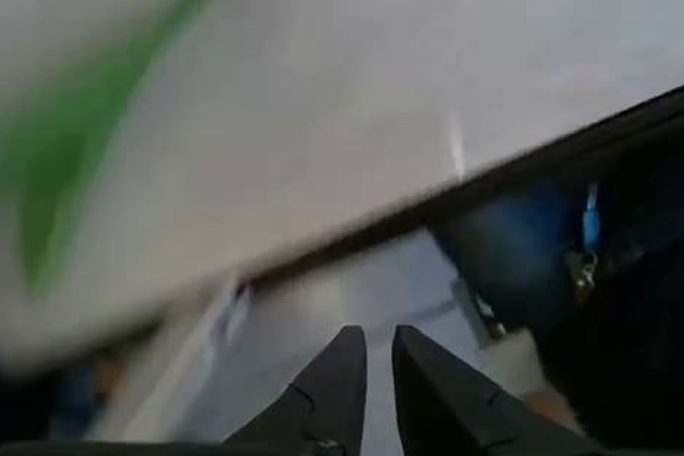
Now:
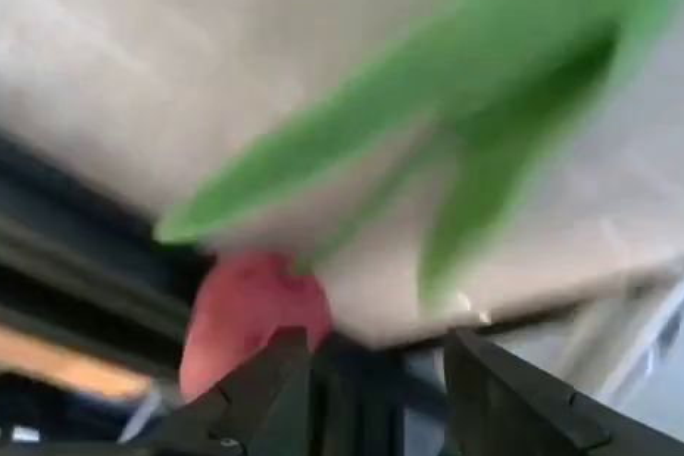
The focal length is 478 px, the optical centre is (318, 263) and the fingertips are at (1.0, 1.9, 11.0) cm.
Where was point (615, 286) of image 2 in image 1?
[190, 293]
